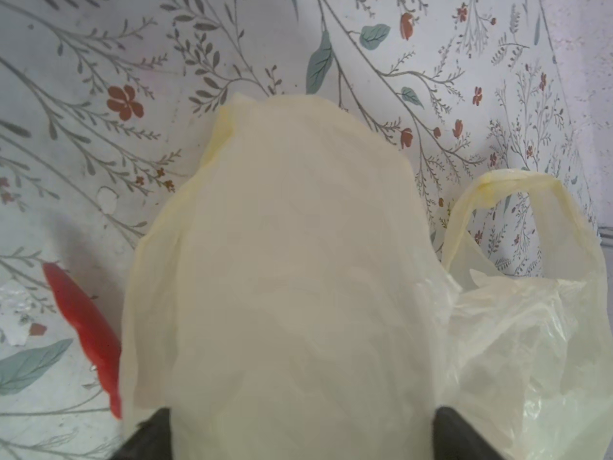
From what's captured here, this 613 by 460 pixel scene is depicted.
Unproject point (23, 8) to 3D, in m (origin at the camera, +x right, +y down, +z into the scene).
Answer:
(-0.104, -0.076, 0.123)

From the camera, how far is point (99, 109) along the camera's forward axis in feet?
0.465

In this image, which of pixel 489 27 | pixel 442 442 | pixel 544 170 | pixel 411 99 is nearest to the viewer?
pixel 442 442

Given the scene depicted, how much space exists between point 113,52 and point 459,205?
29.8cm

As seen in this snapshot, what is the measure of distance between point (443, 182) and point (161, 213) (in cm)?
24.6

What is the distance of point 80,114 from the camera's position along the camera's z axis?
0.138 metres

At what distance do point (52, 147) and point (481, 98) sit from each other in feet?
1.104

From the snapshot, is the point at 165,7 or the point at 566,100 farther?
the point at 566,100

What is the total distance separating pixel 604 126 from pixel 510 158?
10.58 inches

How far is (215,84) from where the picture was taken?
0.168 m

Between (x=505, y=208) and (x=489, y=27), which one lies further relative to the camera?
(x=505, y=208)

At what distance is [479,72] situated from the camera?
11.95 inches

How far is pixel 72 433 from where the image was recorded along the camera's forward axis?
0.517 feet

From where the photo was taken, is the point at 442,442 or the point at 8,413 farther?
the point at 8,413

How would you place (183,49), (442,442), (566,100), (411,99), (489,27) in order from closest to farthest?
1. (442,442)
2. (183,49)
3. (411,99)
4. (489,27)
5. (566,100)

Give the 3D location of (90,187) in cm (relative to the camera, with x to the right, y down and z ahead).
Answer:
(-9.5, -1.7, 14.5)

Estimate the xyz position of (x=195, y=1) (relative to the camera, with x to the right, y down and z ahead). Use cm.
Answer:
(-5.2, -10.0, 15.6)

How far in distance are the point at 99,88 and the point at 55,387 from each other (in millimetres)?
128

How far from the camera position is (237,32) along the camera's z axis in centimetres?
17.0

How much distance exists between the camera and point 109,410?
16.5 cm

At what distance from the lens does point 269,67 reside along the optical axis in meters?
0.183

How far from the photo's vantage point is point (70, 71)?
0.134m
